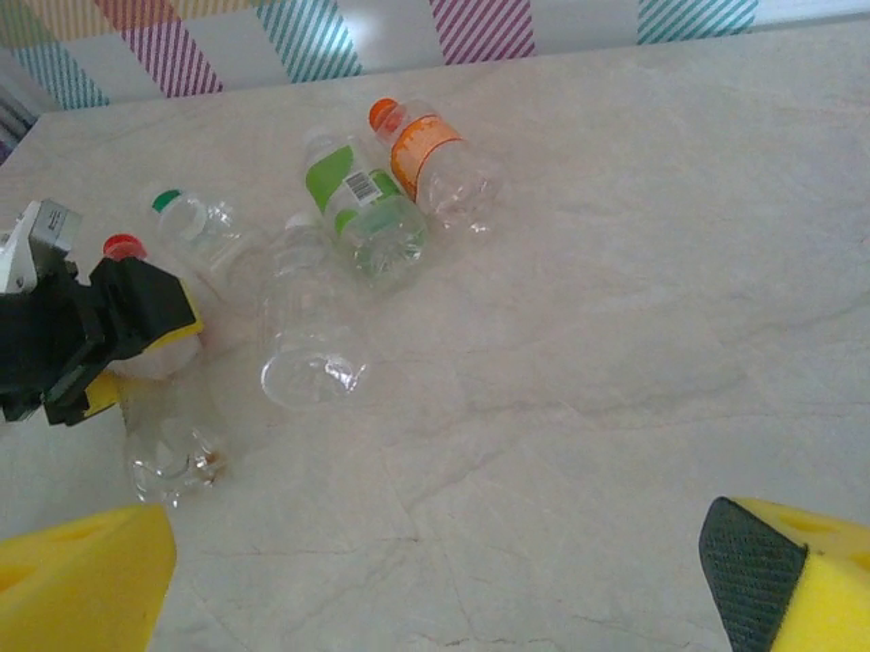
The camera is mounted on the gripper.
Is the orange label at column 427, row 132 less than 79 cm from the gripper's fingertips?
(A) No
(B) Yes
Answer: (B)
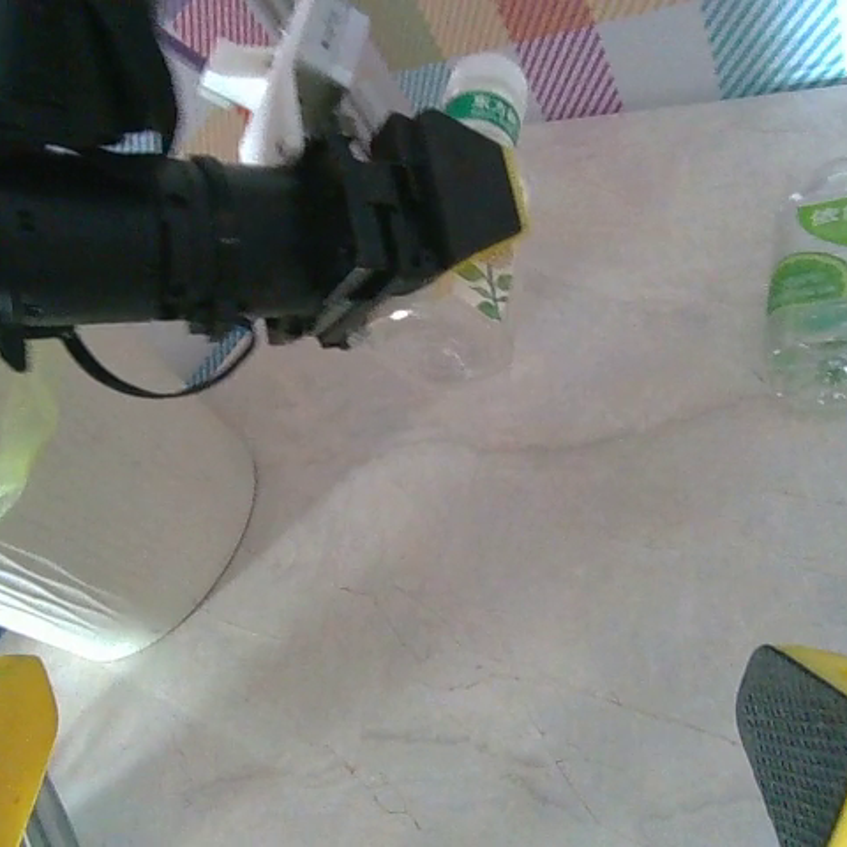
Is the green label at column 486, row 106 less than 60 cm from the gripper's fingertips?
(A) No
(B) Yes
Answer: (B)
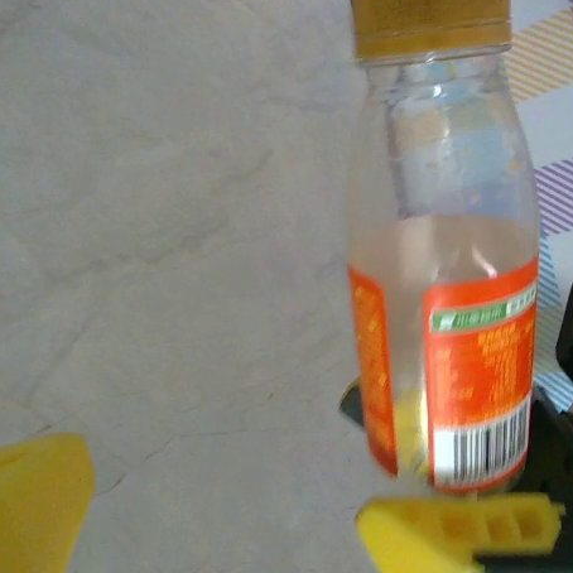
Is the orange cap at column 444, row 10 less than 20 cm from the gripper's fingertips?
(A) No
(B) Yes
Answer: (B)
